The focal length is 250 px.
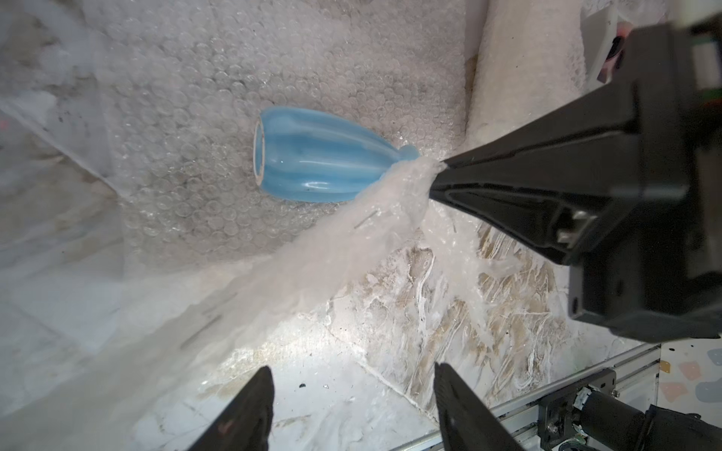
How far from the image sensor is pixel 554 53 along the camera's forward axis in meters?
0.217

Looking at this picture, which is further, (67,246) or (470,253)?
(470,253)

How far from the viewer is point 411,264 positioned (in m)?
0.255

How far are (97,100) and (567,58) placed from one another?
14.12 inches

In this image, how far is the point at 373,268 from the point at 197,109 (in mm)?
180

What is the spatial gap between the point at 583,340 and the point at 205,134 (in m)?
0.564

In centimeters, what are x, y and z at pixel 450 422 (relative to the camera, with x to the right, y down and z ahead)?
(2.9, 5.7, 7.9)

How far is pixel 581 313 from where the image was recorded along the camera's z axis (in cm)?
10.3

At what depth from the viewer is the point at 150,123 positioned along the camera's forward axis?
0.165 meters

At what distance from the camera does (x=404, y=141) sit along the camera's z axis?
24.6 cm

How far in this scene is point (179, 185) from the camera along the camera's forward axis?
0.173m

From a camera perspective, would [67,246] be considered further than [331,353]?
No

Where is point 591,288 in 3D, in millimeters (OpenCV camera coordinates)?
(96, 23, 104)

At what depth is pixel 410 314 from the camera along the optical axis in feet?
0.843

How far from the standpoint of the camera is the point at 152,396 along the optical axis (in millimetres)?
171

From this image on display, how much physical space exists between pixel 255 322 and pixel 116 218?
11.1 cm

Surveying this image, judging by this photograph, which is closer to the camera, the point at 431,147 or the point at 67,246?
the point at 67,246

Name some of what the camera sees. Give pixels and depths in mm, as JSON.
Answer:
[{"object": "spread bubble wrap", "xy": [187, 129], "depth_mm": 174}, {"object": "light blue vase", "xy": [313, 164], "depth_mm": 156}, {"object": "bubble wrap roll", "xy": [520, 77], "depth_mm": 219}, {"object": "marble desk", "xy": [390, 320], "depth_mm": 247}]
